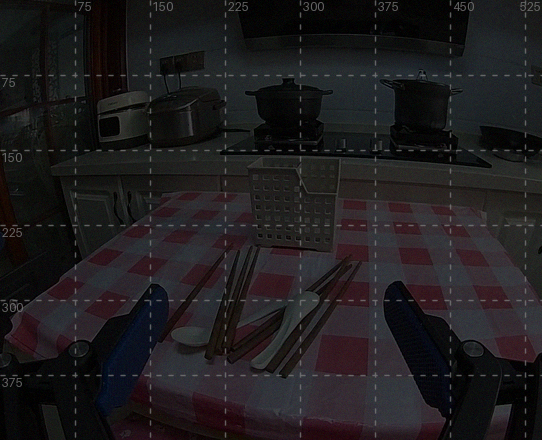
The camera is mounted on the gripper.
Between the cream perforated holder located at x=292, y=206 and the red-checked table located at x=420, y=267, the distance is 9.2 in.
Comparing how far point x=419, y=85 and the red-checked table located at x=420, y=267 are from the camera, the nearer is the red-checked table located at x=420, y=267.
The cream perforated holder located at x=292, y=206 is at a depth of 19.2 in.
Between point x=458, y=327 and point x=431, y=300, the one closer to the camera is point x=458, y=327.
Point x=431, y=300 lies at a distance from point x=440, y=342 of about 13.3 in.
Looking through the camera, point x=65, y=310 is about 14.4 in away.
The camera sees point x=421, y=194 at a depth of 26.9 in.
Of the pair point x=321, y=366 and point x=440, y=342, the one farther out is point x=321, y=366.
